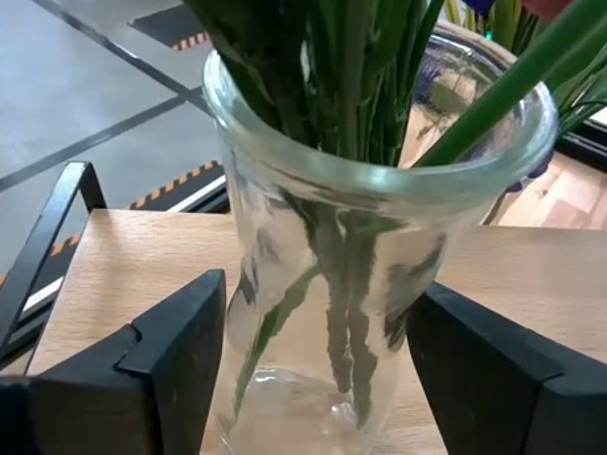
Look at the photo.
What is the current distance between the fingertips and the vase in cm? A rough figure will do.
5 centimetres
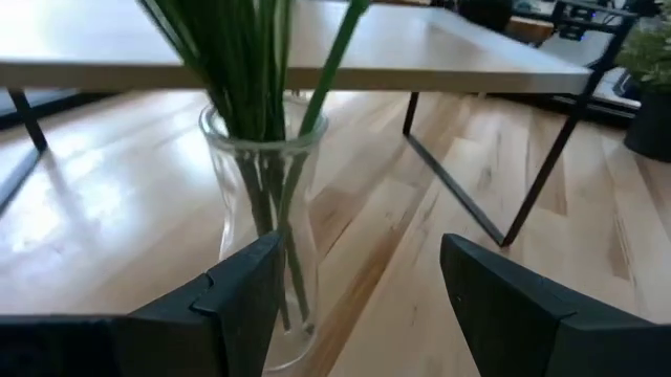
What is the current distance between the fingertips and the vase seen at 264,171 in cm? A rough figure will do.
5 centimetres
